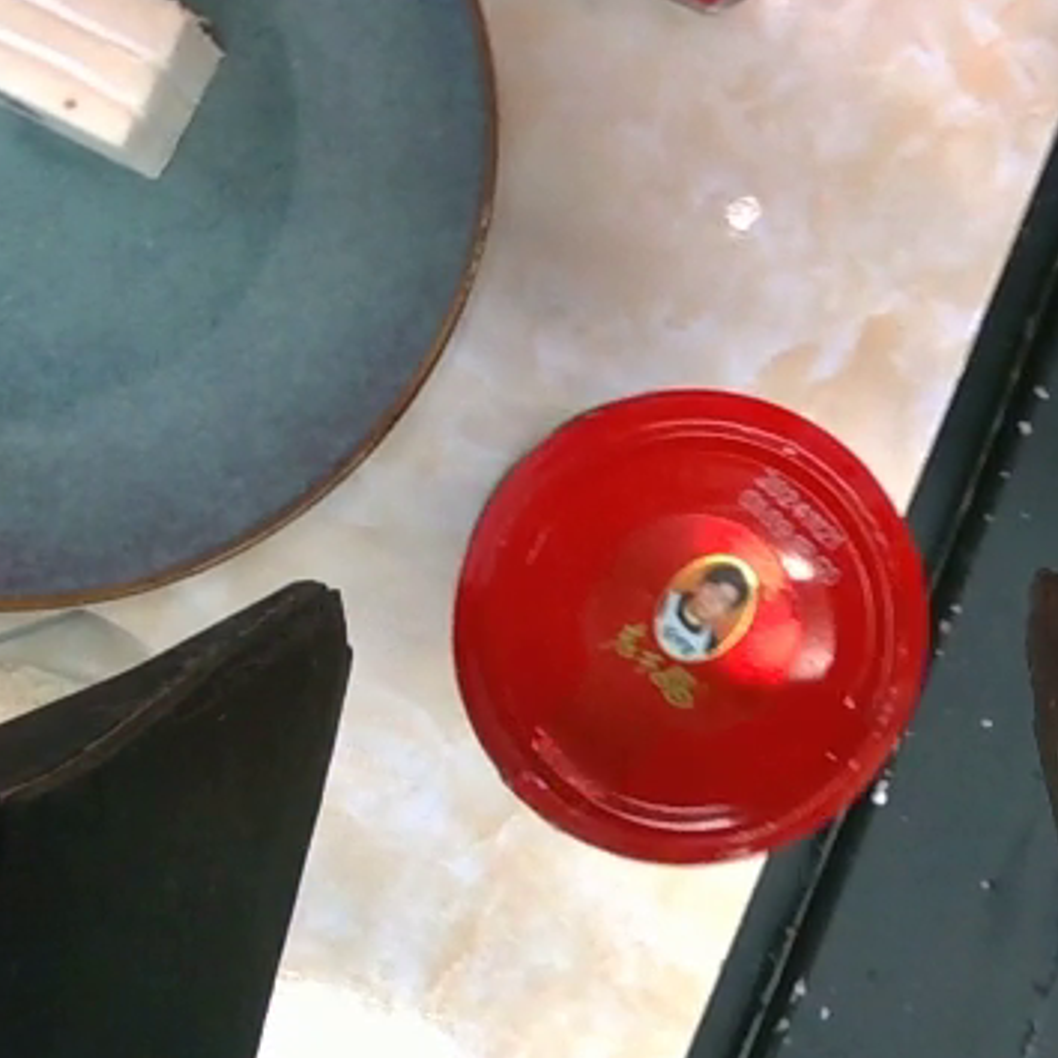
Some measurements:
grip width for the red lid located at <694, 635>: 6.5 cm
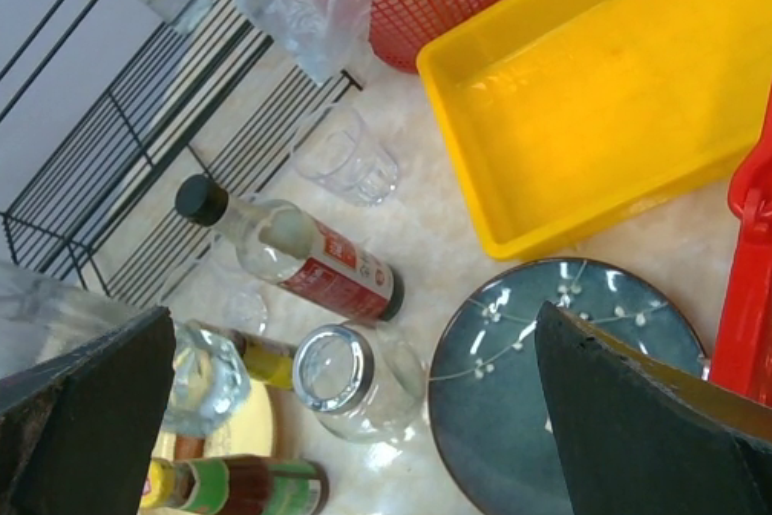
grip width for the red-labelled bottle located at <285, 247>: 5.9 cm
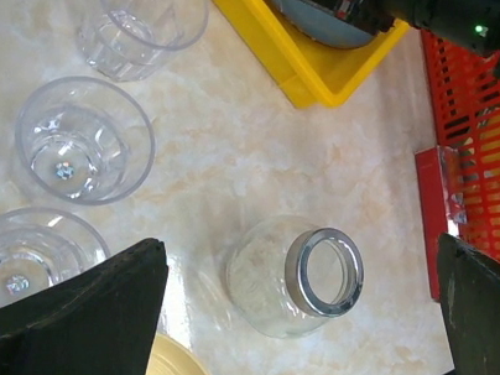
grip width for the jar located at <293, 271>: 11.5 cm
